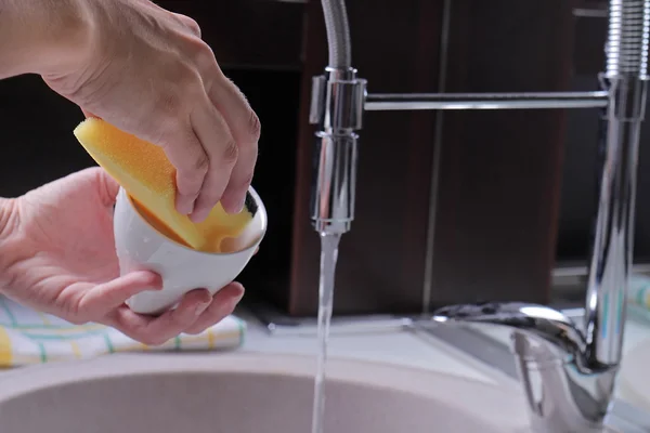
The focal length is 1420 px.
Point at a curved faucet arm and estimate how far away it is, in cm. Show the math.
Location: (527, 326)
Opposite edges: (437, 310), (585, 346)
Span in the image = sqrt((585 - 437)^2 + (346 - 310)^2) = 152 px
Physical span: about 9.4 cm
Depth = focal length * physical span / span in the image = 1420 * 9.4 / 152 = 87.8 cm
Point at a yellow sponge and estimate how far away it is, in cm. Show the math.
Location: (154, 185)
Opposite edges: (80, 125), (221, 239)
Span in the image = sqrt((221 - 80)^2 + (239 - 125)^2) = 181 px
Physical span: about 10.1 cm
Depth = focal length * physical span / span in the image = 1420 * 10.1 / 181 = 79.2 cm
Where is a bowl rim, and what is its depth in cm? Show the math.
Location: (192, 250)
Opposite edges: (118, 199), (265, 231)
Span in the image = sqrt((265 - 118)^2 + (231 - 199)^2) = 150 px
Physical span: about 9.1 cm
Depth = focal length * physical span / span in the image = 1420 * 9.1 / 150 = 86.1 cm
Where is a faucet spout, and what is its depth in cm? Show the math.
Location: (336, 147)
Opposite edges: (332, 232), (340, 69)
Span in the image = sqrt((340 - 332)^2 + (232 - 69)^2) = 163 px
Physical span: about 10.0 cm
Depth = focal length * physical span / span in the image = 1420 * 10.0 / 163 = 87.1 cm
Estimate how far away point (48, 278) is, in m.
0.887
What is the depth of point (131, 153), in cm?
78.3
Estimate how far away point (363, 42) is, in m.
1.175
